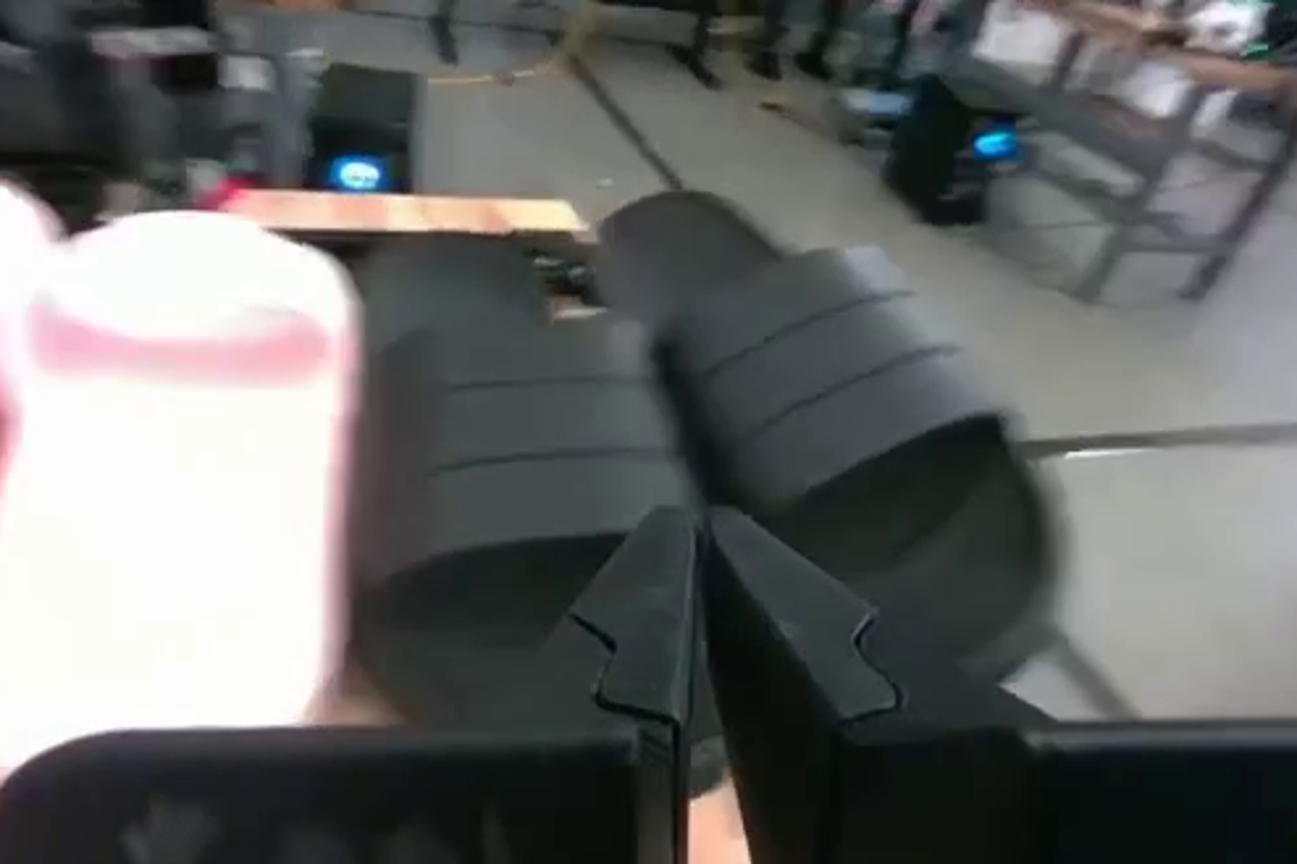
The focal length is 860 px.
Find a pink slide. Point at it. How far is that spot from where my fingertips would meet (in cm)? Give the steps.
Where the fingertips would meet: pixel (716, 541), depth ≈ 10.9 cm
Pink slide: pixel (156, 586), depth ≈ 20.5 cm
Ahead = object depth - fingertip depth = 20.5 - 10.9 = 9.6 cm
Right of the fingertips ≈ -12.6 cm
Down from the fingertips ≈ 2.8 cm
Straight-line distance = √(ahead² + right² + down²) = √(9.6² + (-12.6)² + 2.8²) = 16.1 cm
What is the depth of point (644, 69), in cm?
442.9
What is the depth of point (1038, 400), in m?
2.466
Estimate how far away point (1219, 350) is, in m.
2.946
